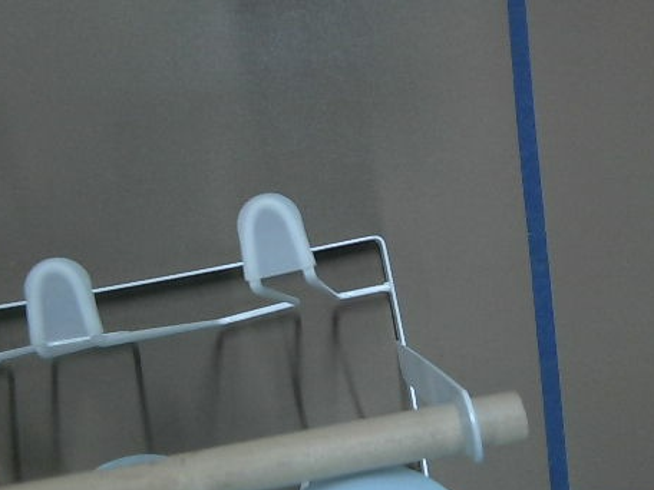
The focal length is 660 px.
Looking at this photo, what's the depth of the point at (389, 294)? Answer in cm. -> 34.9 cm.
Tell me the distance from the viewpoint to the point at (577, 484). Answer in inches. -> 13.6 in.
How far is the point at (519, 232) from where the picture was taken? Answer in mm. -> 352 mm.
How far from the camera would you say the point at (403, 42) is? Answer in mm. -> 357 mm.
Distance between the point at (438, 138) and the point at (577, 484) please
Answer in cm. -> 19.8 cm.
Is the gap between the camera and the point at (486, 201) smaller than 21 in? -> Yes.
